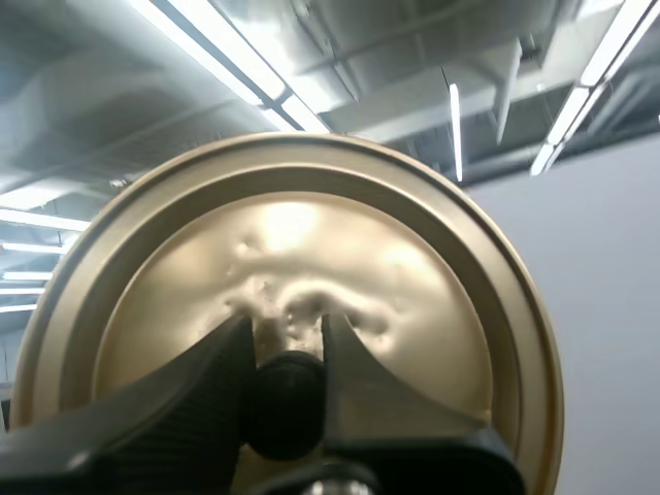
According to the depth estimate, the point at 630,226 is 1.4 ft from the camera.
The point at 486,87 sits 8.5 ft from the camera.
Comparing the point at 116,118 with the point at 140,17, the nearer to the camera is the point at 140,17.
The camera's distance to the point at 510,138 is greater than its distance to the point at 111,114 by 4.0 ft.
